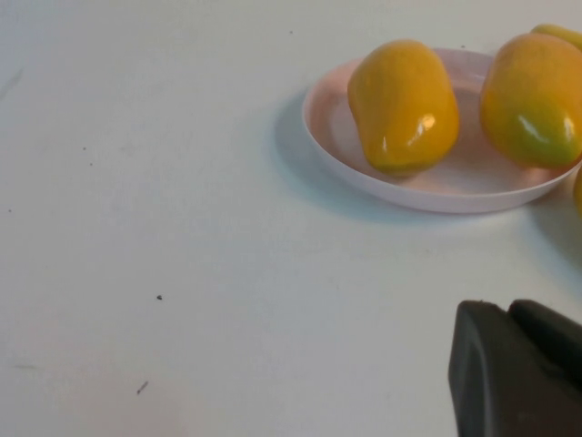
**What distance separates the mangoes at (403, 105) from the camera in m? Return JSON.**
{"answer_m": 0.307}

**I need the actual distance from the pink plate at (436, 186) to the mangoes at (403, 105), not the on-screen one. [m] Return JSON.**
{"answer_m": 0.058}

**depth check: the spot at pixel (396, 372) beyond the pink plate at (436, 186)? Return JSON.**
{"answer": false}

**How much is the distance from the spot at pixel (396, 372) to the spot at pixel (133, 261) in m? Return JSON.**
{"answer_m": 0.153}

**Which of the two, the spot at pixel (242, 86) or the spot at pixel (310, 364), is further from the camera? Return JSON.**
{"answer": "spot at pixel (242, 86)"}

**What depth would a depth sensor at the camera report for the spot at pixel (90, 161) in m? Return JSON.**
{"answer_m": 0.377}

